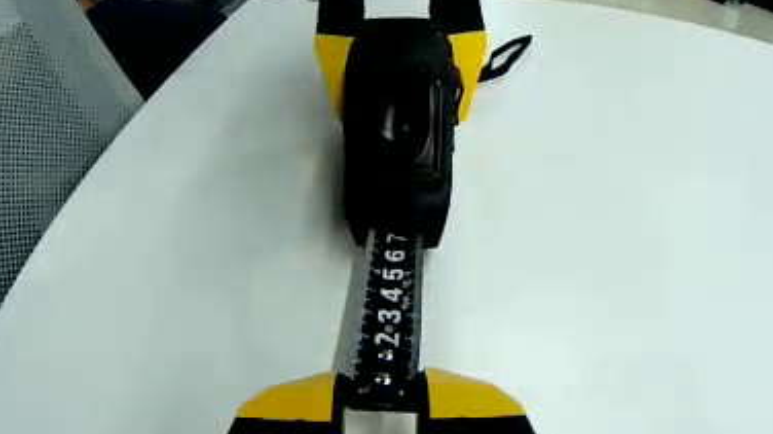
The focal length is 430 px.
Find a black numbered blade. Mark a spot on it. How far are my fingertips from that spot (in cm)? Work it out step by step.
Where the fingertips would meet: pixel (398, 368), depth ≈ 12.5 cm
Black numbered blade: pixel (385, 365), depth ≈ 12.3 cm
Forward = object depth - fingertip depth = 12.3 - 12.5 = -0.2 cm
Right of the fingertips ≈ -0.4 cm
Down from the fingertips ≈ -0.2 cm
Total distance = √(forward² + right² + down²) = √((-0.2)² + (-0.4)² + (-0.2)²) = 0.5 cm
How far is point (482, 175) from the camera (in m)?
0.23
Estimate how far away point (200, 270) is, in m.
0.19
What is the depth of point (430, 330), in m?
0.17
